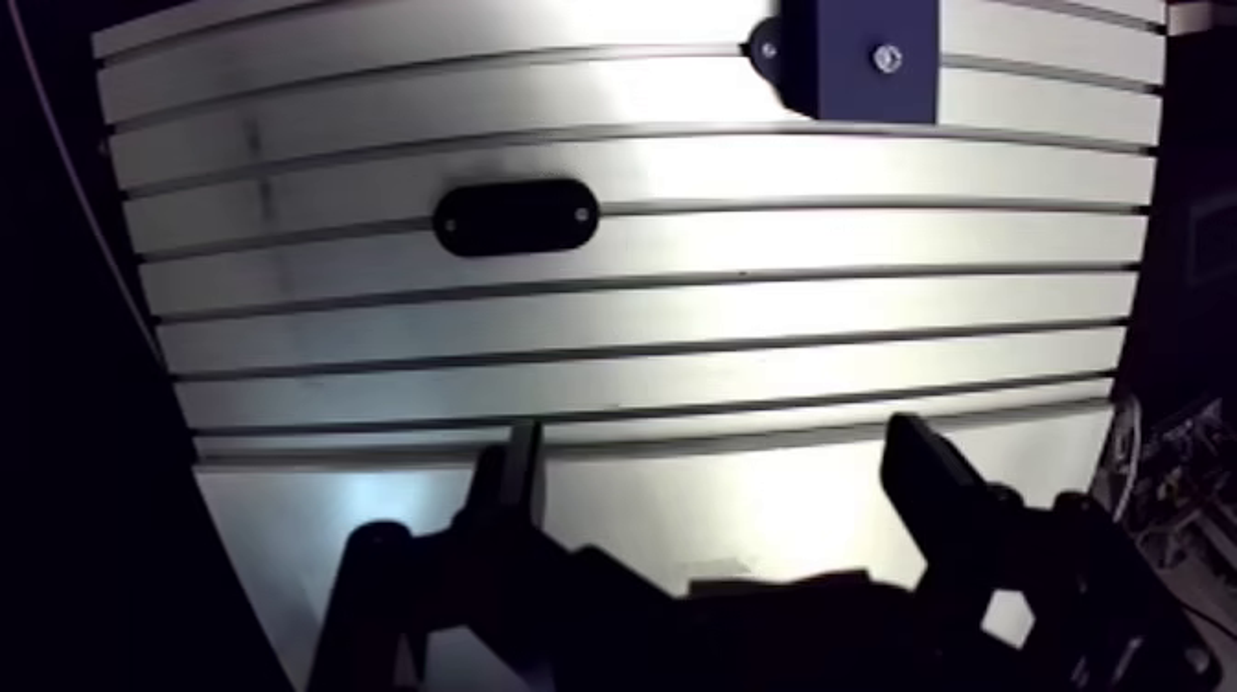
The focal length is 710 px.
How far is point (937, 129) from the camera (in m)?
0.421
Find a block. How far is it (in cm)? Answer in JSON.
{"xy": [860, 57], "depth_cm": 33.4}
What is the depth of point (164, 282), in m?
0.452
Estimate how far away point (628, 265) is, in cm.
45.7
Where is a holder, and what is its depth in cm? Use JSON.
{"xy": [514, 218], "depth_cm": 42.5}
